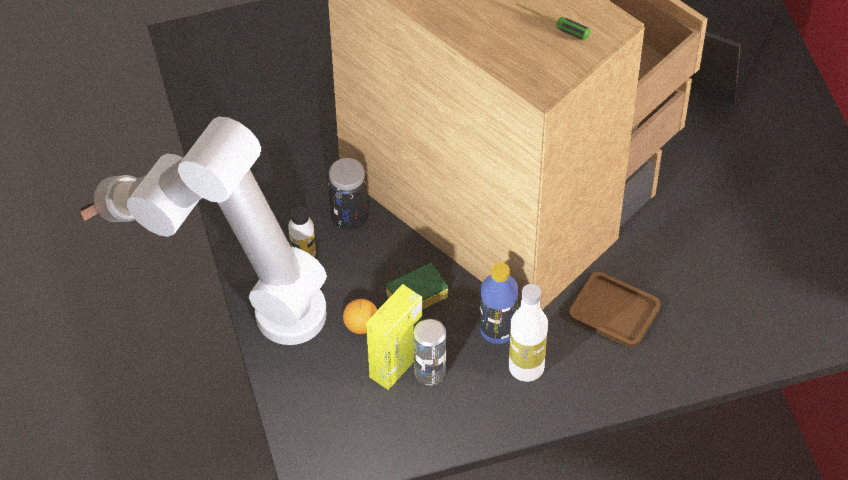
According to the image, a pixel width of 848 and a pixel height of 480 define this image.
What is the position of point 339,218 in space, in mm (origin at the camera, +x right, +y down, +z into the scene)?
(-149, -38, 3583)

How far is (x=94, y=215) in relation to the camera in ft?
11.40

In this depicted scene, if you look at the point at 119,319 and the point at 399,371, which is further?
the point at 119,319

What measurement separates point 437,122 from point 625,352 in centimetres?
52.7

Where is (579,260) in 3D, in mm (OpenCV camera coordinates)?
(268, 35, 3511)

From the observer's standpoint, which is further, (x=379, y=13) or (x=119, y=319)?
(x=119, y=319)

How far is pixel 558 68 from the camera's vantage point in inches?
121.30

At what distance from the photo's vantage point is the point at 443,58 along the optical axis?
10.318 ft

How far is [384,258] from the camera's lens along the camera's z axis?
357.7 centimetres

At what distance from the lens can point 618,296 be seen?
3525 mm

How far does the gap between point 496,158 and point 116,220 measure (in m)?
0.69

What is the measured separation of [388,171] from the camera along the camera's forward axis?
11.603 feet

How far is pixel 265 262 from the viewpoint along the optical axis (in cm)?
334.2

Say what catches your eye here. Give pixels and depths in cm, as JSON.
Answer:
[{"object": "jar", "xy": [348, 194], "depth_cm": 351.7}, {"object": "screwdriver", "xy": [563, 24], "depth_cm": 310.4}]

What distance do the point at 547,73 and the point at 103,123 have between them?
2.08 meters

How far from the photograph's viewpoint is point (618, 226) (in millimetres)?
3561

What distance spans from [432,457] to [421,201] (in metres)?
0.46

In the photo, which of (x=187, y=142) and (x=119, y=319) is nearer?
(x=187, y=142)
